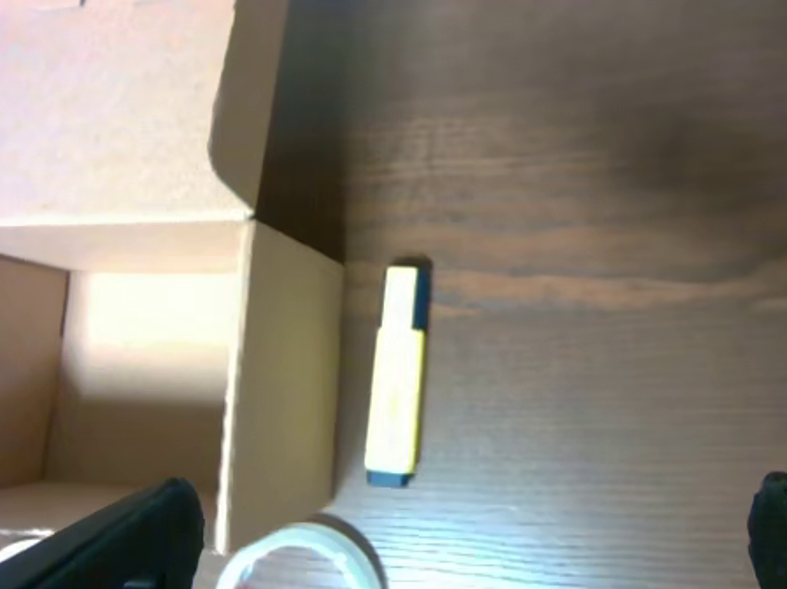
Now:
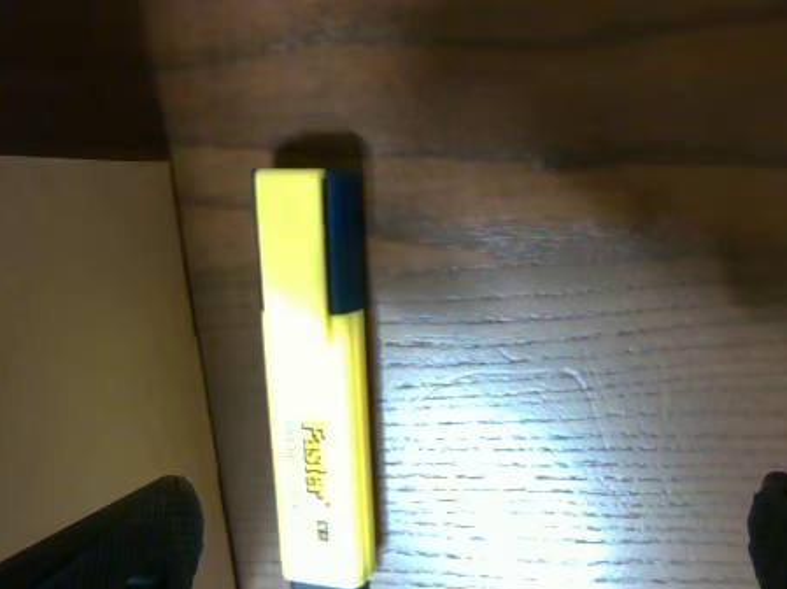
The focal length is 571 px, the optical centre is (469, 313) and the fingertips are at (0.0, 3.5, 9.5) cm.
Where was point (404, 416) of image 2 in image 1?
[437, 388]
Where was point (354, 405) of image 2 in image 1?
[416, 376]
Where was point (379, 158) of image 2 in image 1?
[438, 269]
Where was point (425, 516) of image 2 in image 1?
[443, 445]
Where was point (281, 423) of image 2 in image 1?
[379, 381]
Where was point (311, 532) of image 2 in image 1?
[385, 442]
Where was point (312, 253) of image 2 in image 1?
[409, 300]
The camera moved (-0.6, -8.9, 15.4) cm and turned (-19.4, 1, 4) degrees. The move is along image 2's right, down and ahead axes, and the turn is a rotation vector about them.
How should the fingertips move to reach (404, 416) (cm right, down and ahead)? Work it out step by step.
In image 1: (437, 388)
Lens distortion: small
Without the rotation = (437, 388) rotated by (19.4, -1, -4) degrees = (425, 195)
Parallax in y = 195 - 416 = -221 px
Pixels from centre = 195 - 313 = -118 px
Depth = (focal length × move down - pixels from centre × move ahead) / parallax = (571 × (-8.9) - (-118) × 15.4) / (-221) = (-5081.9 - (-1817.2)) / (-221) = -3264.7 / (-221) = 14.8 cm
Right of the camera = (x - centre x) × depth / focal length = (404 - 469) × 14.8 / 571 = -1.7 cm
Down from the camera = (y - centre y) × depth / focal length = (416 - 313) × 14.8 / 571 = 2.7 cm
Offset = (right, down, depth) - fingertips = (-1.7, 2.7, 14.8) - (0.0, 3.5, 9.5) = (-1.7, -0.8, 5.3) cm
Between the fingers? no
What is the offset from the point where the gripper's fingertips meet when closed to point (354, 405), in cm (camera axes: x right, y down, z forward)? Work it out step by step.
In image 1: (416, 376)
Lens distortion: small
Without the rotation = (416, 376) rotated by (19.4, -1, -4) degrees = (402, 184)
Parallax in y = 184 - 405 = -221 px
Pixels from centre = 184 - 313 = -129 px
Depth = (focal length × move down - pixels from centre × move ahead) / parallax = (571 × (-8.9) - (-129) × 15.4) / (-221) = (-5081.9 - (-1986.6)) / (-221) = -3095.3 / (-221) = 14.0 cm
Right of the camera = (x - centre x) × depth / focal length = (354 - 469) × 14.0 / 571 = -2.8 cm
Down from the camera = (y - centre y) × depth / focal length = (405 - 313) × 14.0 / 571 = 2.3 cm
Offset = (right, down, depth) - fingertips = (-2.8, 2.3, 14.0) - (0.0, 3.5, 9.5) = (-2.8, -1.2, 4.5) cm
Between the fingers? no
